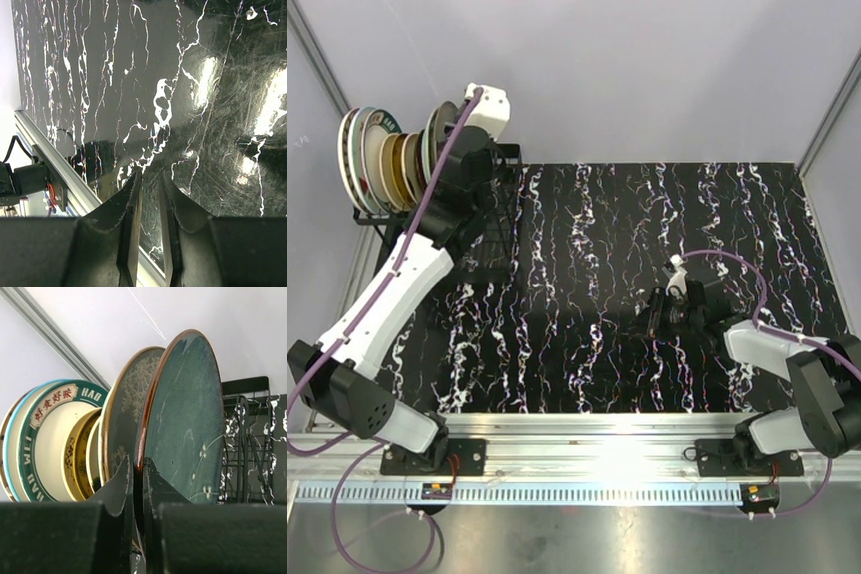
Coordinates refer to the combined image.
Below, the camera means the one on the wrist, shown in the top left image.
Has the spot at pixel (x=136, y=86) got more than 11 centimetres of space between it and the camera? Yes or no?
Yes
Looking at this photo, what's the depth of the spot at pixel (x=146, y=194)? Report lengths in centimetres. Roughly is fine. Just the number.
26
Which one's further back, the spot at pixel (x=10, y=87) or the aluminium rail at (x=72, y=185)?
spot at pixel (x=10, y=87)
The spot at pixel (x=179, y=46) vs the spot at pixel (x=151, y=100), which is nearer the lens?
spot at pixel (x=179, y=46)
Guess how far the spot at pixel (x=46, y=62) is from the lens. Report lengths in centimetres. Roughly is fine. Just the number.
43
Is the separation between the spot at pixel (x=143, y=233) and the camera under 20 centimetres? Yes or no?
No
